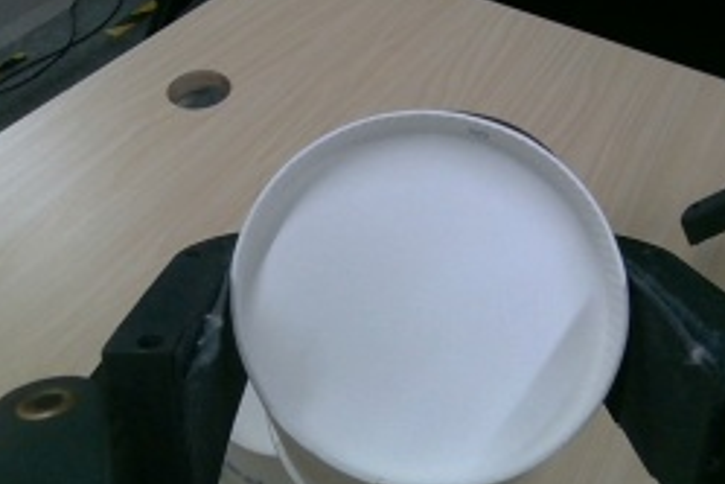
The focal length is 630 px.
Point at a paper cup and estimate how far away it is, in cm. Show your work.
Pixel: (429, 298)
Edges: (274, 428), (575, 180)
Apparent size = sqrt((575 - 274)^2 + (428 - 180)^2) = 390 px
Physical size: about 5.3 cm
Depth = focal length * physical size / apparent size = 630 * 5.3 / 390 = 8.6 cm
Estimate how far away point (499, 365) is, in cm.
8.4
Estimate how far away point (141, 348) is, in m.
0.070
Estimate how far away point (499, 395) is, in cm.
8.2
